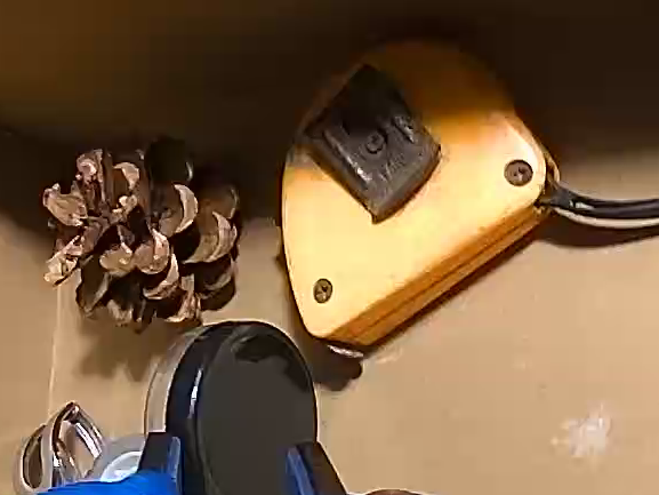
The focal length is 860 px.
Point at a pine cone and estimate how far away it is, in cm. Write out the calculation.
Location: (147, 233)
Endpoints: (138, 150), (143, 325)
Size in pixels = sqrt((143 - 138)^2 + (325 - 150)^2) = 175 px
Real size ≈ 4.5 cm
Depth = focal length * real size / size in pixels = 860 * 4.5 / 175 = 22.1 cm
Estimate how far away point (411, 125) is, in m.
0.18
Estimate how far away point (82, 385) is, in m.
0.27
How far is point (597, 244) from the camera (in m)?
0.17
